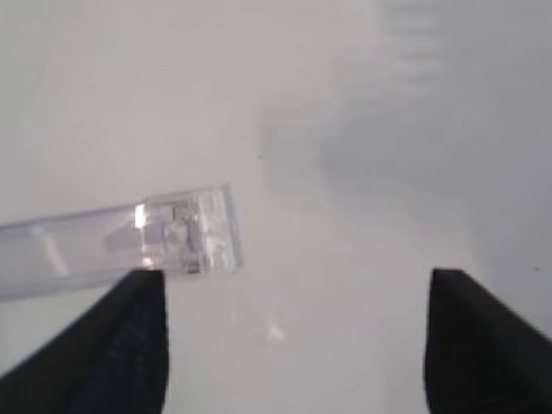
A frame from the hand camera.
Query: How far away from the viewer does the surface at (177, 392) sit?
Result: About 0.317 meters.
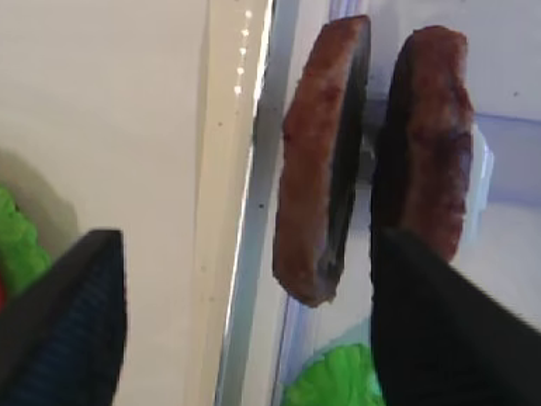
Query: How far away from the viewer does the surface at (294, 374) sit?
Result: About 0.294 meters.
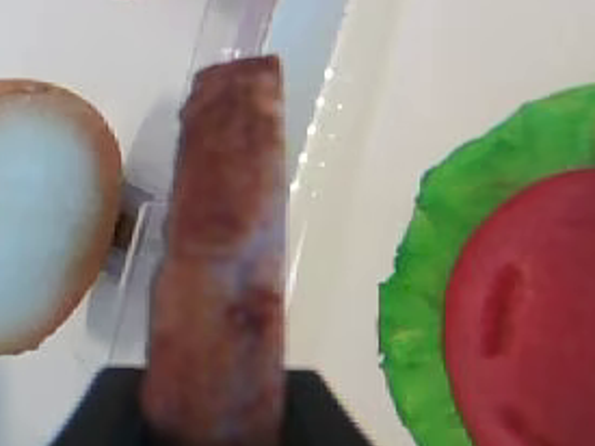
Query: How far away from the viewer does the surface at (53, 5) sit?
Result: About 0.407 meters.
